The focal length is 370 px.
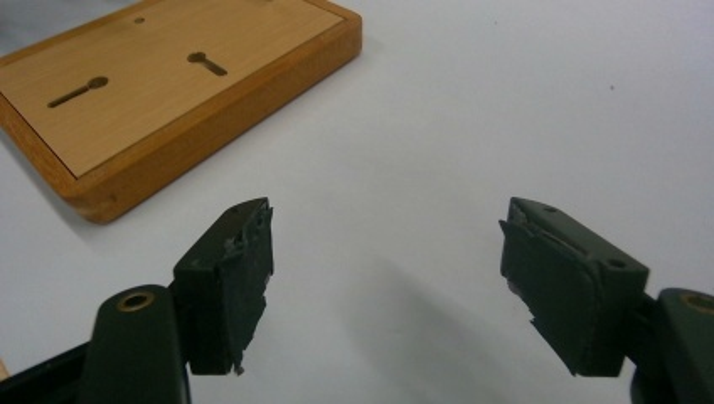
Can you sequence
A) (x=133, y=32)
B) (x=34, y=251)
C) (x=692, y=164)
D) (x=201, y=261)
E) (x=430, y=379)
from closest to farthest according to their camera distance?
(x=201, y=261), (x=430, y=379), (x=34, y=251), (x=692, y=164), (x=133, y=32)

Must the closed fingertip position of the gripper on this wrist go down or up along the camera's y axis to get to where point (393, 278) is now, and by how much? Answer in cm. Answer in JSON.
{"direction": "down", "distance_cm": 2.3}

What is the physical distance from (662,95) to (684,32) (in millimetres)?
74

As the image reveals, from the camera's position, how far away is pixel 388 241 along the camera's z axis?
5.84 inches

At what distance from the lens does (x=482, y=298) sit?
0.439ft

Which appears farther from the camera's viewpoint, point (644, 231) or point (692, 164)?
point (692, 164)

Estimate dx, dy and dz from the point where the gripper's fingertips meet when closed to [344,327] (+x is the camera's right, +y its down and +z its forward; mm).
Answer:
(-13, 38, 16)

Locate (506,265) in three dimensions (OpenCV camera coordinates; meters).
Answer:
(0.038, 0.016, 0.093)

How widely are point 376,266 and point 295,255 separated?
0.032m

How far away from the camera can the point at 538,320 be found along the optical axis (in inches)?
3.22

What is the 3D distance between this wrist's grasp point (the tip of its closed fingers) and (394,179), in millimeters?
58

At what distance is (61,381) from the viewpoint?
5.8 centimetres

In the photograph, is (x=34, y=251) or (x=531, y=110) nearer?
(x=34, y=251)

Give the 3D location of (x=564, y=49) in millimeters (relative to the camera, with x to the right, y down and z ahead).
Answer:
(130, -94, 226)

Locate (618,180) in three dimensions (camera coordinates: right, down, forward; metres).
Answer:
(0.120, -0.009, 0.166)

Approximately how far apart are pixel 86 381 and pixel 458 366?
0.105 meters

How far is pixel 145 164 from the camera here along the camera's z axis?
15.0 centimetres

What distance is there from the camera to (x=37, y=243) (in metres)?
0.149

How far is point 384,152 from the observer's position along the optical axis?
177 mm

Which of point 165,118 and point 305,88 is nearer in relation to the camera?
point 165,118

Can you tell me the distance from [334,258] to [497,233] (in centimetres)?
6.8

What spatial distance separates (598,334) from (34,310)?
0.175 meters

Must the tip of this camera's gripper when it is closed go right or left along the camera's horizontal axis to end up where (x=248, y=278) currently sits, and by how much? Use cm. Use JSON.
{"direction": "left", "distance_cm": 3.2}

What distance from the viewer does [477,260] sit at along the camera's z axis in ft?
0.470

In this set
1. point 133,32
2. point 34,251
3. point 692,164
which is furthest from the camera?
point 133,32

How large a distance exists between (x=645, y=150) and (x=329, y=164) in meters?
0.154

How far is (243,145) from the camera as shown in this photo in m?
0.180
